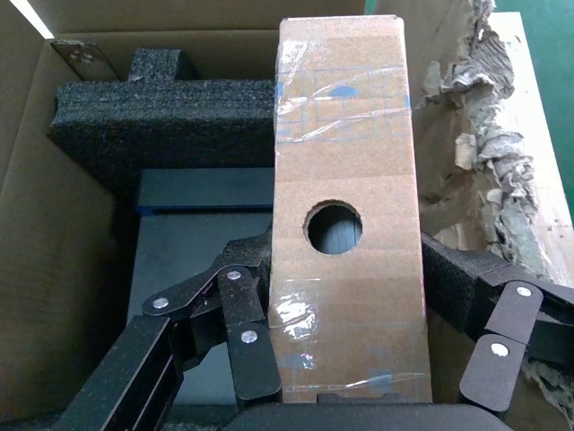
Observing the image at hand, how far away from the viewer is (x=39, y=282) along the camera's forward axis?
1.113 feet

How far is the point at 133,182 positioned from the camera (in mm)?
432

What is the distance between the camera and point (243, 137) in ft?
1.168

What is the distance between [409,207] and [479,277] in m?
0.031

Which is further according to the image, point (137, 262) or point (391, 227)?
point (137, 262)

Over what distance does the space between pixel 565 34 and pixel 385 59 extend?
1779mm

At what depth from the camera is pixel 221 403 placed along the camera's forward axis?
1.200 ft

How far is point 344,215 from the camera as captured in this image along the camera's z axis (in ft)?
0.438

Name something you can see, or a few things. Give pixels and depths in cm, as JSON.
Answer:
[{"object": "small brown box", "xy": [344, 162], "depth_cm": 13.0}, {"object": "black foam", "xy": [184, 126], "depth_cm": 34.2}]

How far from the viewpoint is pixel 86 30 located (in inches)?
14.49

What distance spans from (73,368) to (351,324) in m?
0.357

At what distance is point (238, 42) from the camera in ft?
1.241

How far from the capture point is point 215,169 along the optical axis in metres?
0.406

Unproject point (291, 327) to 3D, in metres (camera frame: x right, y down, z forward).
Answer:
(0.002, 0.034, 0.119)

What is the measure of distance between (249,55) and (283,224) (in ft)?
1.017

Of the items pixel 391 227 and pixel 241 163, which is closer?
pixel 391 227

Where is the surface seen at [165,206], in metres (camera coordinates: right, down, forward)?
(-0.121, -0.008, 0.403)

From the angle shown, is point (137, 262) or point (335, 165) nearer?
point (335, 165)
